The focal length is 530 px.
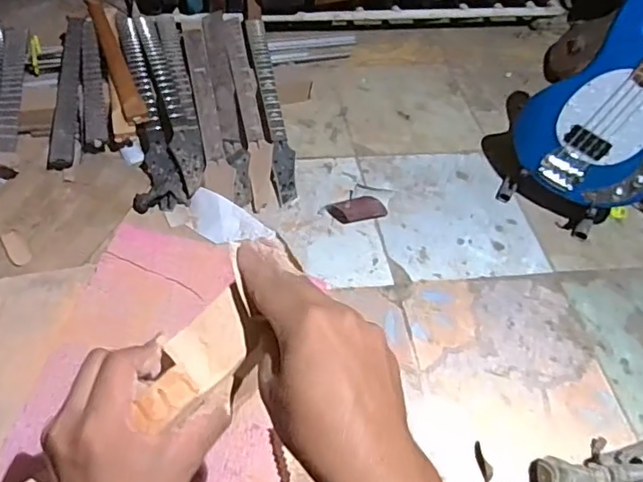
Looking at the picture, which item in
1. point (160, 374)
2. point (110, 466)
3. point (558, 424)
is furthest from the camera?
point (558, 424)

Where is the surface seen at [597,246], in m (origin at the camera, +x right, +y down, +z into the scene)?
(0.675, 0.003, 1.453)

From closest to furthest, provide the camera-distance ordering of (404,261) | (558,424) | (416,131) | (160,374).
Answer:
1. (160,374)
2. (558,424)
3. (404,261)
4. (416,131)

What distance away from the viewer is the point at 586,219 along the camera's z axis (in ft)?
4.752

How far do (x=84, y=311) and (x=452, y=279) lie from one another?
2.853 ft

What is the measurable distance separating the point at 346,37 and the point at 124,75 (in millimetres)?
790

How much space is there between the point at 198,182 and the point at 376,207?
1.472ft

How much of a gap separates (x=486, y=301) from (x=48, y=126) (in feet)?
3.914

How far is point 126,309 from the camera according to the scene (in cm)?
73.6

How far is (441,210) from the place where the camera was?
4.688 feet

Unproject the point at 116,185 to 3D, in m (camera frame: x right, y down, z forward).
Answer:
(-0.528, -0.141, 1.300)

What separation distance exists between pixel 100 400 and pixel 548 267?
4.163 ft

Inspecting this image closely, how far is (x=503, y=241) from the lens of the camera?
141.3cm

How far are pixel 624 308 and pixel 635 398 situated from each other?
0.668 ft

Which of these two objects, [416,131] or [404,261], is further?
[416,131]

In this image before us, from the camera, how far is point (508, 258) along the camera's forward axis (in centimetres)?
138.8

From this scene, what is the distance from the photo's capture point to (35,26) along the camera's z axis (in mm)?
1513

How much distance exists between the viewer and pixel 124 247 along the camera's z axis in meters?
0.768

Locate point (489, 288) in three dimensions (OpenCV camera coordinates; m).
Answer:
(0.381, 0.101, 1.337)

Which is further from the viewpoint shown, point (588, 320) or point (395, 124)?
point (395, 124)

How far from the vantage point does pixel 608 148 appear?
1300 millimetres

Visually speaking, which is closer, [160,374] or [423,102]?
[160,374]

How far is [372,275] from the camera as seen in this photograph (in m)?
1.296
